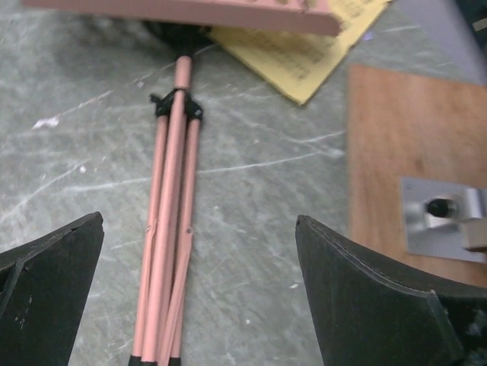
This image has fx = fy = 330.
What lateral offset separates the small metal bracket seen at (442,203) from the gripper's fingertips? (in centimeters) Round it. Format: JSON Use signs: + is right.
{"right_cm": 27}

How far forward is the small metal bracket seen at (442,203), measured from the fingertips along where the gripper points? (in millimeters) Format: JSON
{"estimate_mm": 140}

